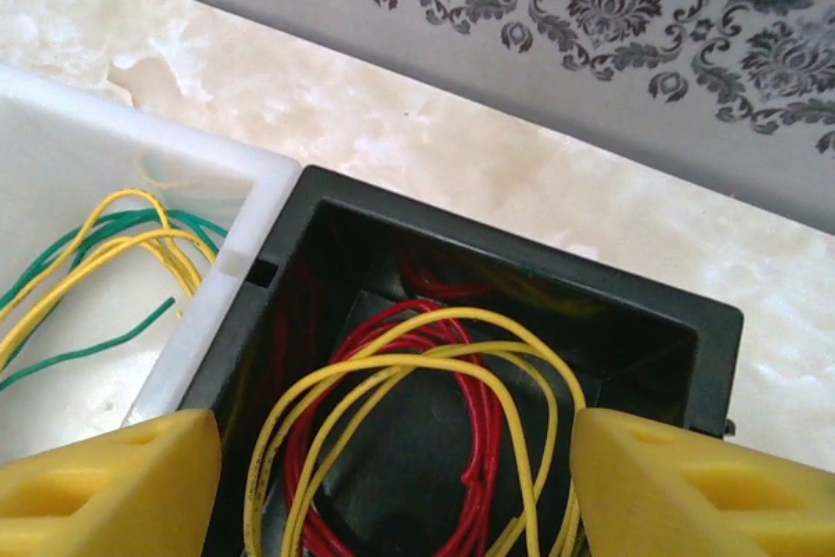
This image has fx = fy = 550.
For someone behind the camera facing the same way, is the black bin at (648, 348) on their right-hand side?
yes
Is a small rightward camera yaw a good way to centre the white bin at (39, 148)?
no
